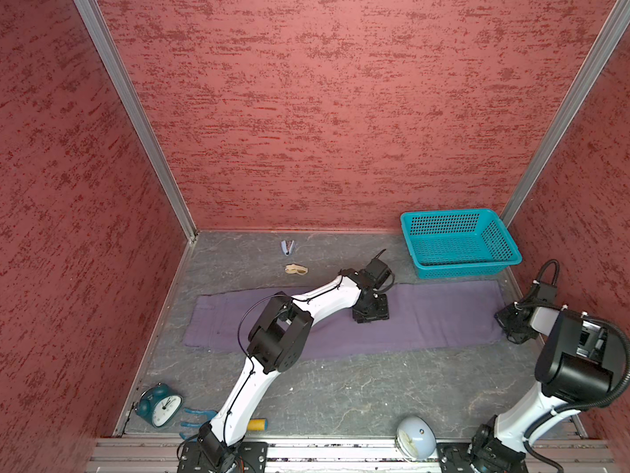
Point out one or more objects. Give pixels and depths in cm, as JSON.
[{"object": "teal plastic basket", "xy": [459, 241], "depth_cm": 121.4}, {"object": "small tan wooden object", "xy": [292, 268], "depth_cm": 110.4}, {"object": "white dome object", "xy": [414, 435], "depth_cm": 71.6}, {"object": "small blue grey clip", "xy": [286, 246], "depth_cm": 117.1}]
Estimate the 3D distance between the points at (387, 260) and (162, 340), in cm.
77.5
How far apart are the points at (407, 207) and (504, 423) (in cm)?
75.3
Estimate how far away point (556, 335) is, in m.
0.532
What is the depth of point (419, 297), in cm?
107.8
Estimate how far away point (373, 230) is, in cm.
128.4
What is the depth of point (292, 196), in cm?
113.1
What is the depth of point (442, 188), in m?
1.115
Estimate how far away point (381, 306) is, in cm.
89.5
